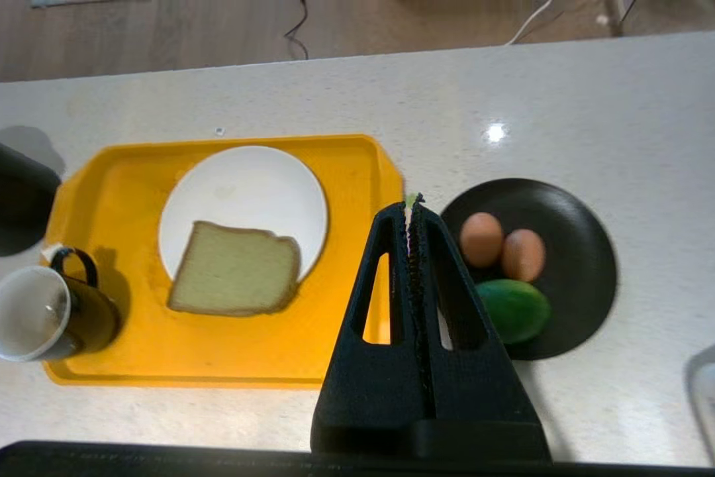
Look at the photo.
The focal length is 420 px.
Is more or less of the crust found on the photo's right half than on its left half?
less
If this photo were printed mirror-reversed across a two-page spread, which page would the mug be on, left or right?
right
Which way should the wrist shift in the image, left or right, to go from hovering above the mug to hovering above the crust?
right
